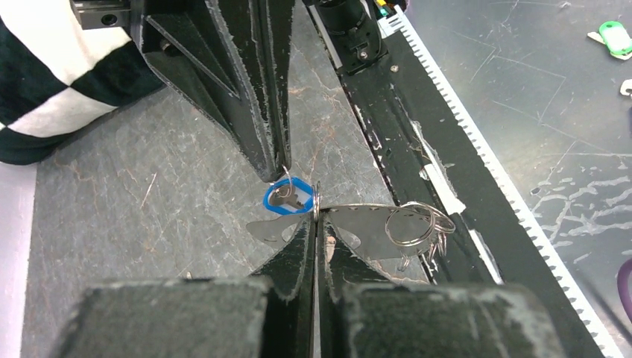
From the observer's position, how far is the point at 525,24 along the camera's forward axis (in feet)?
1.381

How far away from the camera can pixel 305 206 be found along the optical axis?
6.50 inches

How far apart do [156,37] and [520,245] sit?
0.377m

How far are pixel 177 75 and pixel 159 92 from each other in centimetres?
59.3

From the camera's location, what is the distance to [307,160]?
1.564 feet

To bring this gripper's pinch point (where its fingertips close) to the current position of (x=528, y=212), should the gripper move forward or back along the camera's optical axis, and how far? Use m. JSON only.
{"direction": "forward", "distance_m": 0.203}

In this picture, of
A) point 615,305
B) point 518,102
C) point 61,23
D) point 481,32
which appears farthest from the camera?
point 61,23

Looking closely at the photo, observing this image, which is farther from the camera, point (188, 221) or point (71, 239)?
point (71, 239)

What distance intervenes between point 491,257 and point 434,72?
0.839 ft

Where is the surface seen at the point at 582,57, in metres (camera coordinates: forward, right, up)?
(0.382, 0.313, 0.147)

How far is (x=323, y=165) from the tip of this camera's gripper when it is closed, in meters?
0.318

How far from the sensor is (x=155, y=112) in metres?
0.640

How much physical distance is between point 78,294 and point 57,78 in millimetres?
372

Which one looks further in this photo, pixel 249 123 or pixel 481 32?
pixel 481 32

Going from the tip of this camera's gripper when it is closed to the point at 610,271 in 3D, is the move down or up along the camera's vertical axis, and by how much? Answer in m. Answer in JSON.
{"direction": "down", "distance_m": 0.071}

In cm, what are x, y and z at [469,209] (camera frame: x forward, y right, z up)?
(37.5, 17.4, -3.5)

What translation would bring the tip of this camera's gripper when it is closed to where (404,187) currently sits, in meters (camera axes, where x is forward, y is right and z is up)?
(0.264, 0.109, 0.009)

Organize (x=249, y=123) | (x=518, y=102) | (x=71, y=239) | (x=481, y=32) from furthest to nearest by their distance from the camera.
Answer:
(x=71, y=239) > (x=481, y=32) > (x=518, y=102) > (x=249, y=123)

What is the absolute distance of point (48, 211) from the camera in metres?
0.662

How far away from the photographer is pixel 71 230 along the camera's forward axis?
61.7 centimetres

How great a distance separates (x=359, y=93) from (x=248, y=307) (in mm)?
475

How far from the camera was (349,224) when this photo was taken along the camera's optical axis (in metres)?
0.140

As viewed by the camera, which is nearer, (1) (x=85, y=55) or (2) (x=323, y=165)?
(2) (x=323, y=165)

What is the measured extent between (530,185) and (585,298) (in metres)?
0.122

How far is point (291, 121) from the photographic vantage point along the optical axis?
1.675ft

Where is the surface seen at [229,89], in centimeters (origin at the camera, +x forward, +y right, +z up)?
(12.6, -3.6, 3.5)

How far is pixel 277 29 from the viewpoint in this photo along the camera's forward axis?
11.7cm
